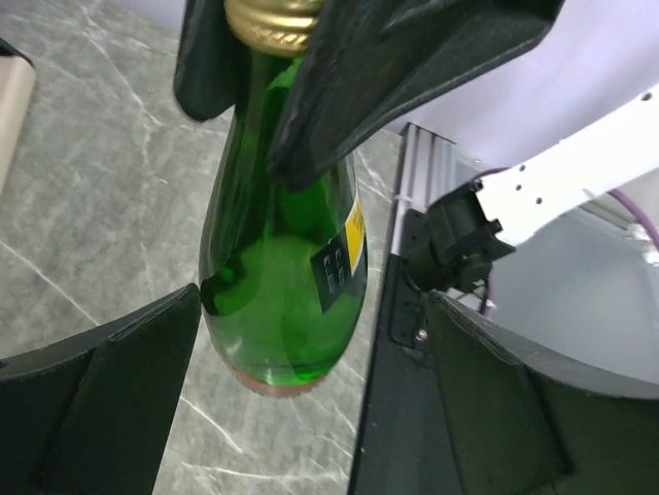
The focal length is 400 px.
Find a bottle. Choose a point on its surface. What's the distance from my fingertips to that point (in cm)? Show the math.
Where the fingertips would meet: pixel (312, 298), depth ≈ 14.9 cm
Bottle: pixel (282, 257), depth ≈ 11.3 cm
Ahead = object depth − fingertip depth = 11.3 − 14.9 = -3.6 cm
Right of the fingertips ≈ -0.7 cm
Down from the fingertips ≈ -1.6 cm
Total distance = √(ahead² + right² + down²) = √((-3.6)² + (-0.7)² + (-1.6)²) = 4.0 cm
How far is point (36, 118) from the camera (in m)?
0.437
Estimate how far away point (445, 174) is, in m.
0.642
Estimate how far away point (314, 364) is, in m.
0.148
